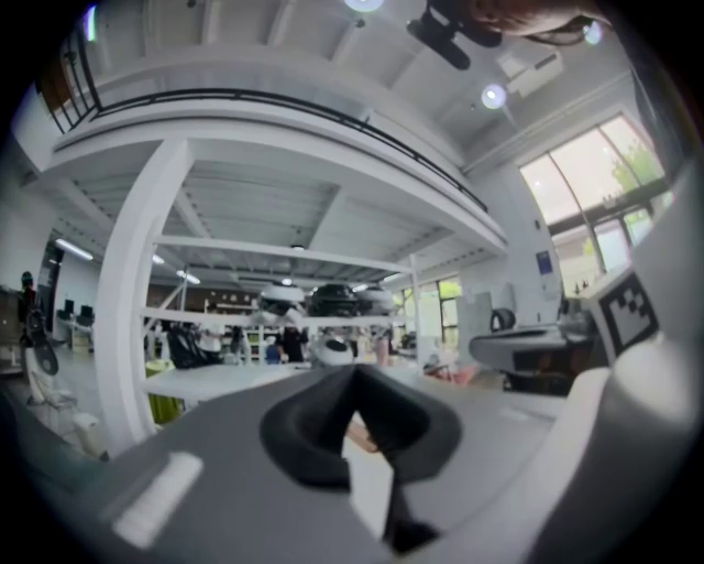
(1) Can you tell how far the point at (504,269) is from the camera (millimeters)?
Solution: 2885 mm
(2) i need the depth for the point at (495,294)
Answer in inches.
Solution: 111.9 in
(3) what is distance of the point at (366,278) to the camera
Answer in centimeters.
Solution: 168.4 cm
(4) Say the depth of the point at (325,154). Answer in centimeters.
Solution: 109.8 cm
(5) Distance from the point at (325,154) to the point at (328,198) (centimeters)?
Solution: 78.5 cm
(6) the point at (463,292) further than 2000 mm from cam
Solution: yes
